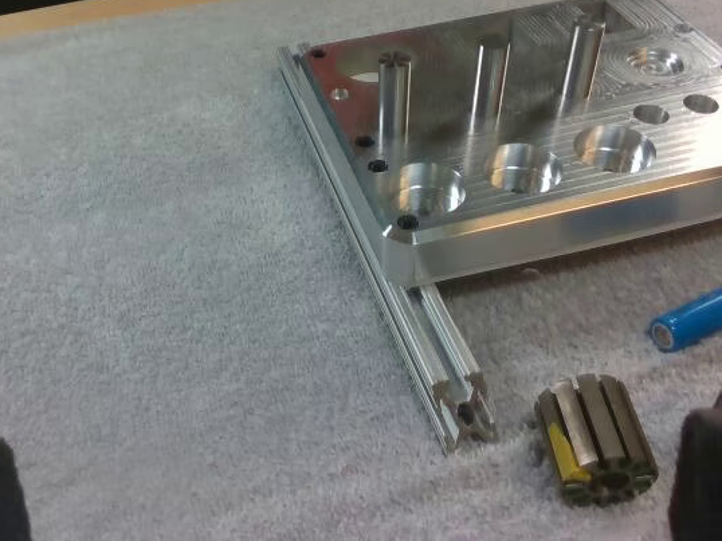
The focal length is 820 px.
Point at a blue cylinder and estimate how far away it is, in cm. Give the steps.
Pixel: (689, 320)
Endpoints: (682, 306), (699, 341)
Apparent size = √((699 - 682)² + (341 - 306)²) = 39 px
True size ≈ 1.8 cm
Depth = focal length · true size / apparent size = 820 · 1.8 / 39 = 37.8 cm
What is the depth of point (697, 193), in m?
0.41
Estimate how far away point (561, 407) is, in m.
0.33
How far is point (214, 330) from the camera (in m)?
0.40
